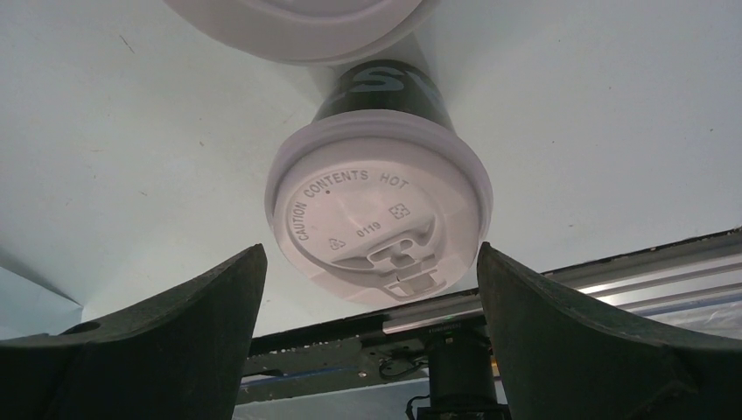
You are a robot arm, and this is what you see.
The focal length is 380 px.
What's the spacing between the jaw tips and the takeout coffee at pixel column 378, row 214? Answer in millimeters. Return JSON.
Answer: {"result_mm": 21}
